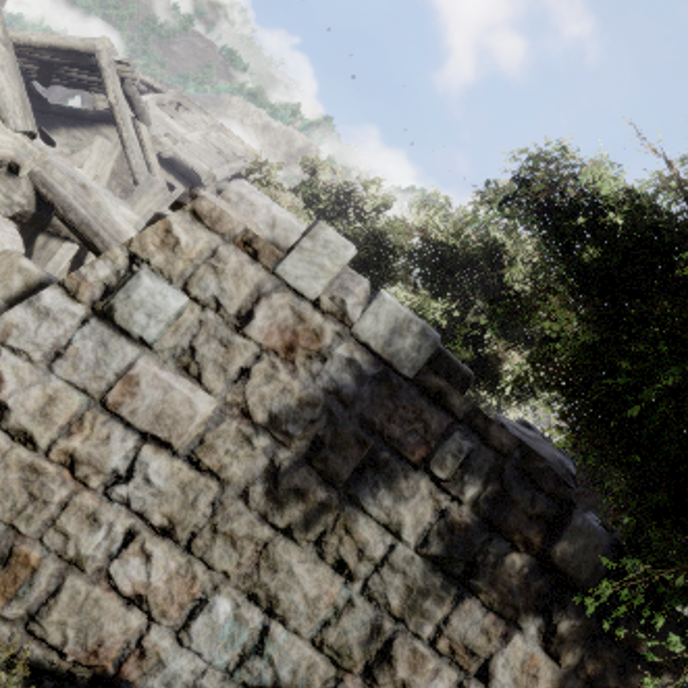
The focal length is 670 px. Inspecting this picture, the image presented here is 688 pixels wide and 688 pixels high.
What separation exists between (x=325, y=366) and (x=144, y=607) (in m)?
1.77

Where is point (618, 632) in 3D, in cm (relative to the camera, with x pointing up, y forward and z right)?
(-176, 429, 172)

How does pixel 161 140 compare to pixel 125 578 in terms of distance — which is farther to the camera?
pixel 161 140

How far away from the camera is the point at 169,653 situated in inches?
171

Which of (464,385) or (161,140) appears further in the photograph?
(161,140)

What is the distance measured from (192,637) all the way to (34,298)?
225 centimetres

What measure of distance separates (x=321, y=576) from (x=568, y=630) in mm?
1750

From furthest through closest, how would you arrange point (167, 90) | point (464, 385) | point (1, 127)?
point (167, 90) > point (1, 127) > point (464, 385)

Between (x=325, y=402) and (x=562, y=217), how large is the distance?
3.69m

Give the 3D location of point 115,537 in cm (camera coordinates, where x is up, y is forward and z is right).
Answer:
(-112, 426, -134)

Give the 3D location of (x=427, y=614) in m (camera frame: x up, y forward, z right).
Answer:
(-1.73, 4.58, 0.57)

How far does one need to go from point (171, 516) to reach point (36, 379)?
3.79 ft

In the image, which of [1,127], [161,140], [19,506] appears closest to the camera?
[19,506]

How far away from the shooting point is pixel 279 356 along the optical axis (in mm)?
4367

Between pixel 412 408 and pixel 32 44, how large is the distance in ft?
56.3

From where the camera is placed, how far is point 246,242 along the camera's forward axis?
170 inches

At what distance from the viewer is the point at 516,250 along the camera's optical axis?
57.7 ft

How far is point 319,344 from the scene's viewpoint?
4.40 m

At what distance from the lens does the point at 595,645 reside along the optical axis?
4.73 metres

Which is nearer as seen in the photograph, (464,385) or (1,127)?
(464,385)

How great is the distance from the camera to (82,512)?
423 centimetres

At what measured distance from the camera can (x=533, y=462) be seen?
15.1ft

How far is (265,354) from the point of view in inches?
171
